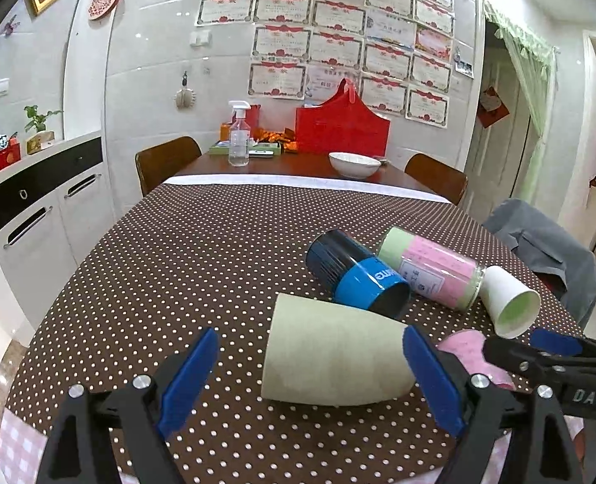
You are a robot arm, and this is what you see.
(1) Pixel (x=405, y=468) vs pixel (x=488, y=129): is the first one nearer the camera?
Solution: Yes
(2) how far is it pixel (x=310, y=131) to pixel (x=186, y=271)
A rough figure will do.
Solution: 0.92 m
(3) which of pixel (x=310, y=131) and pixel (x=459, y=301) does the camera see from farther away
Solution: Pixel (x=310, y=131)
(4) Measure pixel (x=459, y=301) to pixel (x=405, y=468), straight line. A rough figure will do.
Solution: 0.19 m
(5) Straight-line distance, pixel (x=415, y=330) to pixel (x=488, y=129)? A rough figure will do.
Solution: 2.55 m
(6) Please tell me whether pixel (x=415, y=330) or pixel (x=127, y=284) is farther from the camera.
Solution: Pixel (x=127, y=284)
